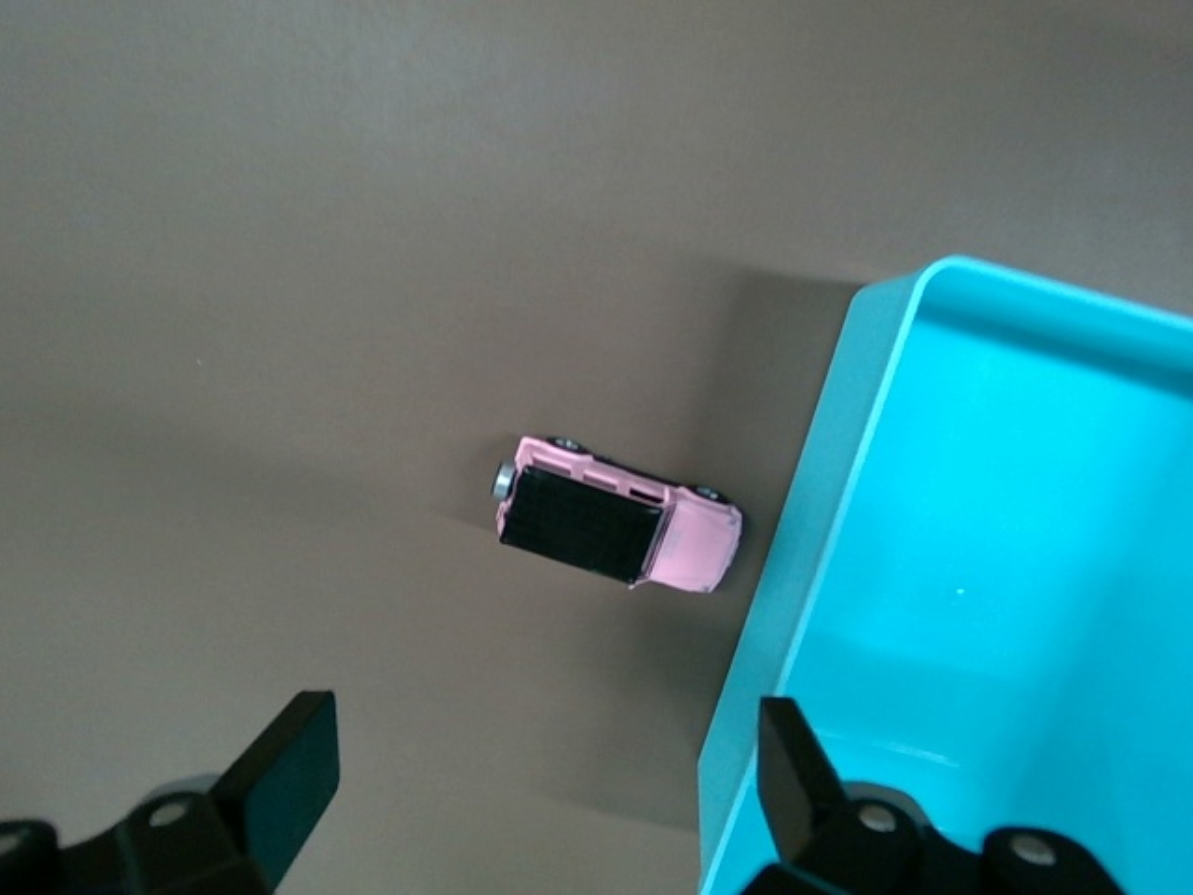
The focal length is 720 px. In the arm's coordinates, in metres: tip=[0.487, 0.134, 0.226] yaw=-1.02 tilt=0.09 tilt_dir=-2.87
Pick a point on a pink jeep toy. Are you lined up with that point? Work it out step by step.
Pink jeep toy: pixel (582, 511)
Where the gripper would land: (583, 499)
Error right in the picture ≈ 0.000 m
Error up in the picture ≈ -0.006 m
Picture right, in the arm's axes = (cos(yaw), sin(yaw)) = (cos(-1.02), sin(-1.02)) = (0.523, -0.852)
Picture up, in the arm's axes = (-sin(yaw), cos(yaw)) = (0.852, 0.523)
Move = error right × picture right + error up × picture up = 0.000 × (0.523, -0.852) + (-0.006) × (0.852, 0.523) = (-0.005, -0.003) m
Target = tip + move = (0.487, 0.134) + (-0.005, -0.003) = (0.482, 0.131) m
Length of the move = √((-0.005)² + (-0.003)²) = 0.006 m
Lined up (within 0.02 m)? 0.006 < 0.02, so yes
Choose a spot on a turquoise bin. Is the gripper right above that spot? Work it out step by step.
Turquoise bin: pixel (972, 614)
Where the gripper would land: (583, 499)
Error right in the picture ≈ 0.213 m
Error up in the picture ≈ -0.081 m
Picture right, in the arm's axes = (cos(yaw), sin(yaw)) = (cos(-1.02), sin(-1.02)) = (0.523, -0.852)
Picture up, in the arm's axes = (-sin(yaw), cos(yaw)) = (0.852, 0.523)
Move = error right × picture right + error up × picture up = 0.213 × (0.523, -0.852) + (-0.081) × (0.852, 0.523) = (0.042, -0.224) m
Target = tip + move = (0.487, 0.134) + (0.042, -0.224) = (0.529, -0.090) m
Length of the move = √(0.042² + (-0.224)²) = 0.228 m
Lined up (within 0.02 m)? 0.228 ≥ 0.02, so no
